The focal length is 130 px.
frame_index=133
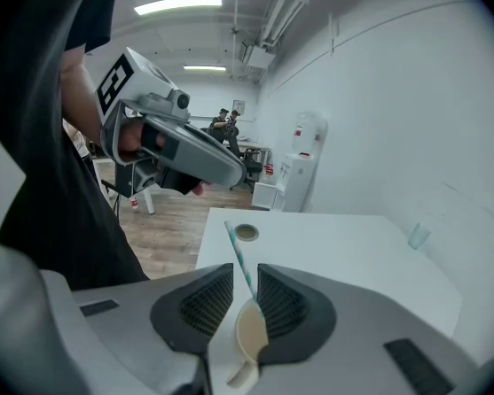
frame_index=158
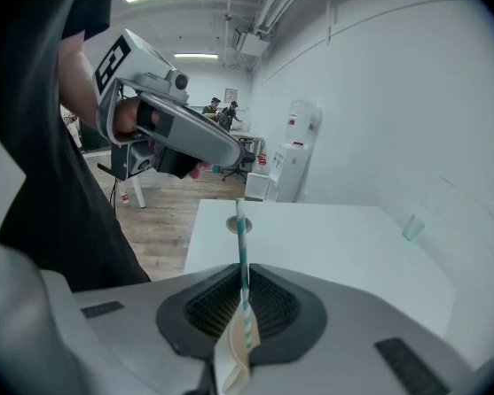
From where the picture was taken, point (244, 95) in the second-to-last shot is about 13.0 feet away.
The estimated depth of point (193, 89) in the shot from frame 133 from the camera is 11.9 feet.
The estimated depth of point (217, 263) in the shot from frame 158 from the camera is 0.8 feet.
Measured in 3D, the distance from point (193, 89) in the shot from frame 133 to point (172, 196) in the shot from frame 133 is 13.6 feet.
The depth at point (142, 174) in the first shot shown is 0.4 feet.
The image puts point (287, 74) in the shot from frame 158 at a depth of 5.1 feet.
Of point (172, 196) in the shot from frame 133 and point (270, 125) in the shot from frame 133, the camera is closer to point (172, 196) in the shot from frame 133.
